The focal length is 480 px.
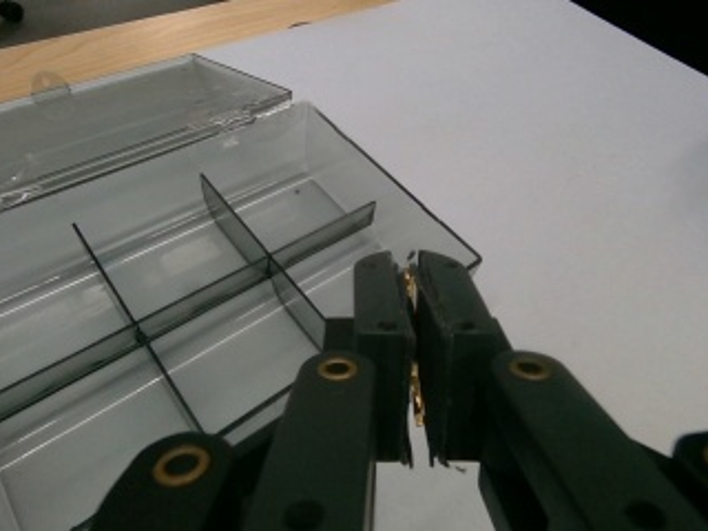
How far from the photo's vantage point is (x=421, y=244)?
217 millimetres

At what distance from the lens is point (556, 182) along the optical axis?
29.9cm

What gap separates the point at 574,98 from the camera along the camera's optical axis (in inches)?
14.32

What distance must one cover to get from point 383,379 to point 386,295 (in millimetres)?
17

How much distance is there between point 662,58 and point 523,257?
30.8cm

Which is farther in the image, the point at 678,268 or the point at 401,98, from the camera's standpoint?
the point at 401,98

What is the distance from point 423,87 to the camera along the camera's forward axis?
1.141ft

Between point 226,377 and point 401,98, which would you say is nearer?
point 226,377

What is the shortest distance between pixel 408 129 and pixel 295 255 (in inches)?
5.65

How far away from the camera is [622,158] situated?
32.4 centimetres

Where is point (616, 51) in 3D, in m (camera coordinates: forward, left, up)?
(0.421, -0.232, 0.189)

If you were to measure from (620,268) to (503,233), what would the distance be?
66 mm

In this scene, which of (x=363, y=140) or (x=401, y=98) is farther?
(x=401, y=98)

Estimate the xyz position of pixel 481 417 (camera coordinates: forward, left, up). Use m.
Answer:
(0.078, -0.021, -0.025)

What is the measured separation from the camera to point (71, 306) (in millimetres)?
204

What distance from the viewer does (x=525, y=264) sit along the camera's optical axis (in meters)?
0.253

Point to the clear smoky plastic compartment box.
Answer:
[107,332]

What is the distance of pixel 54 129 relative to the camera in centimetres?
25.7
